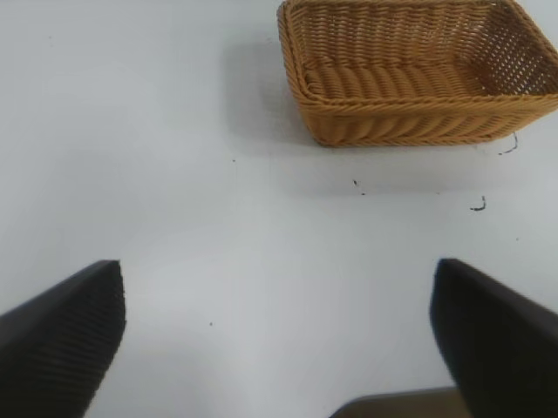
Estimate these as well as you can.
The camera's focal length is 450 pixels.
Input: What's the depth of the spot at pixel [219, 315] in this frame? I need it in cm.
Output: 30.3 centimetres.
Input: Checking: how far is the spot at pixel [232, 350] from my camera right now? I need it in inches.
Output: 11.4 inches.
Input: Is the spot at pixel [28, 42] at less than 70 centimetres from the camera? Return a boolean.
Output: True
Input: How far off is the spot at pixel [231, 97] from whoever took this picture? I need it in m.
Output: 0.431 metres.
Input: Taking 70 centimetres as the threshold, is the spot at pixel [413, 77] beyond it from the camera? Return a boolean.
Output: False
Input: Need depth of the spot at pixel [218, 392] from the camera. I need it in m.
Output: 0.276 metres.
